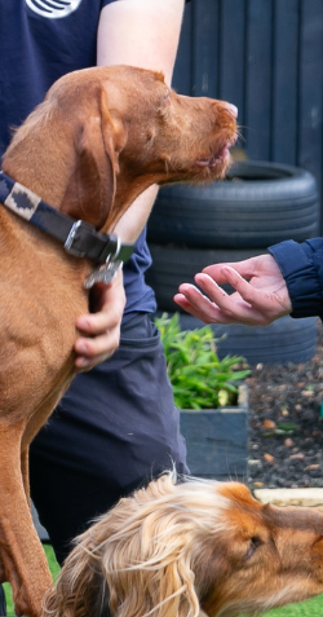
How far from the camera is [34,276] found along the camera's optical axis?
2.76 metres

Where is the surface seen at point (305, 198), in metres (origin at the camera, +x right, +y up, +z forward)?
(0.88, 0.67, 7.73)

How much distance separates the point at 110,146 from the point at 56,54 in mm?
524

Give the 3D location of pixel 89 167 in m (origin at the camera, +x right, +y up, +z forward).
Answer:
(-0.16, 0.30, 2.75)

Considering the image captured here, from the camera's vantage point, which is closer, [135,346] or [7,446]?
[7,446]

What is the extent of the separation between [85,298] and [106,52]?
0.68m

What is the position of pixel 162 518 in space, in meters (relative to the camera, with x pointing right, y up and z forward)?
(0.00, -0.37, 2.29)

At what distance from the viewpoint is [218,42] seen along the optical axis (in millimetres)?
9549

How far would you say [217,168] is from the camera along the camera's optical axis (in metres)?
3.02

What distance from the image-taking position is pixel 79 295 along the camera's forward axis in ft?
9.16

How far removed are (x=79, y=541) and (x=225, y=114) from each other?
1.11m

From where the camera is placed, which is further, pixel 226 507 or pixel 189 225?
pixel 189 225

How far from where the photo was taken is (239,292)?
8.86 feet

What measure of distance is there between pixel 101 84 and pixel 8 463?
0.85m

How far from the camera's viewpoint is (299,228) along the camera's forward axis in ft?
25.3

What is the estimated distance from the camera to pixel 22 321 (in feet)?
8.91

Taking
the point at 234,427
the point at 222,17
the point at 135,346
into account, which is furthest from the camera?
the point at 222,17

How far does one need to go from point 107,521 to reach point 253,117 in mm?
7569

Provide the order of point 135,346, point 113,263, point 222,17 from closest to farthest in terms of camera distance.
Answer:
1. point 113,263
2. point 135,346
3. point 222,17

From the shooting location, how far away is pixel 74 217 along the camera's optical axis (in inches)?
110

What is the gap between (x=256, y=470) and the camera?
236 inches

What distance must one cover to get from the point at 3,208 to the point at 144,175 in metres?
0.34

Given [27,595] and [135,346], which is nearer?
[27,595]
